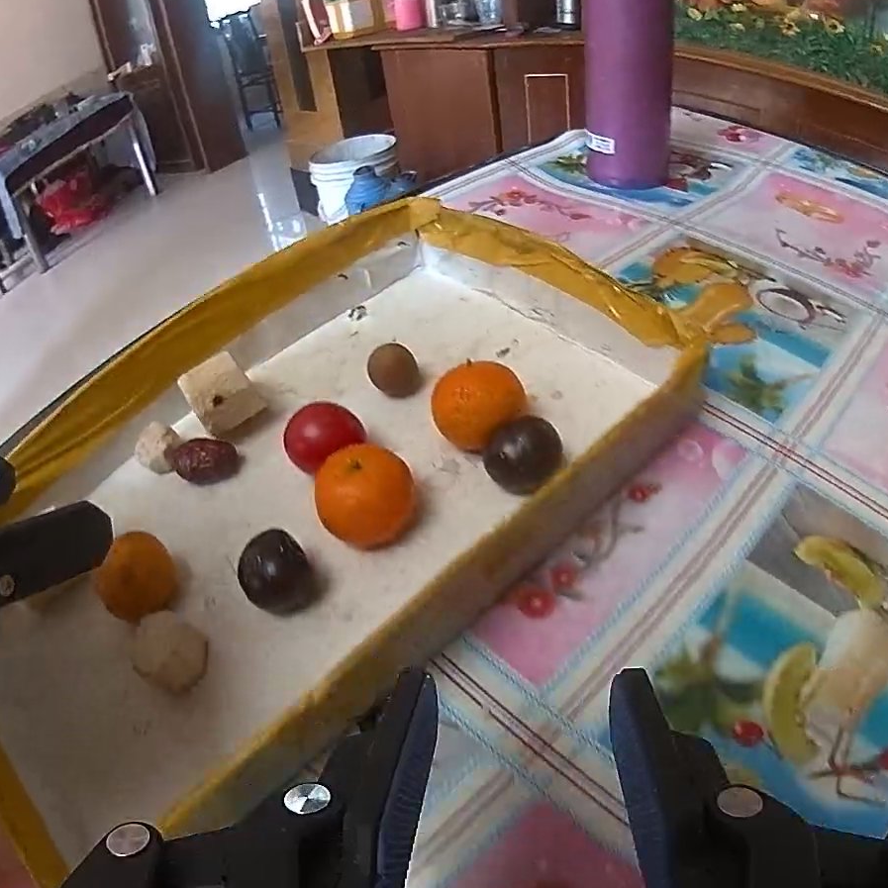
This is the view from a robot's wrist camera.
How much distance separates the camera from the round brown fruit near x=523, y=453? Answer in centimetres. ~20.9 cm
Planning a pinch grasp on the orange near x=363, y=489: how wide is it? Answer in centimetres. ~3.5 cm
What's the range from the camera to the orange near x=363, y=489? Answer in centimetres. ~19.4 cm
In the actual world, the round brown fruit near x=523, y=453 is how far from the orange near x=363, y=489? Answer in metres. ~0.056 m
